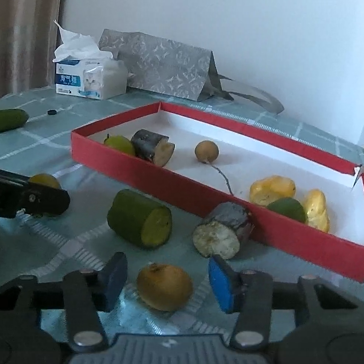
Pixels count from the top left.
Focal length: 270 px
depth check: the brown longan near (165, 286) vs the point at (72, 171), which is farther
the point at (72, 171)

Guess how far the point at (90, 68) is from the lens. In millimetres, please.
approximately 498 millimetres

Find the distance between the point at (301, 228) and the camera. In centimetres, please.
approximately 19.2 centimetres

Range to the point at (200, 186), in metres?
approximately 0.219 metres

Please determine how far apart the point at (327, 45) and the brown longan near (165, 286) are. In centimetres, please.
approximately 81.9 centimetres

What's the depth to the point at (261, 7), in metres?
approximately 0.693 metres

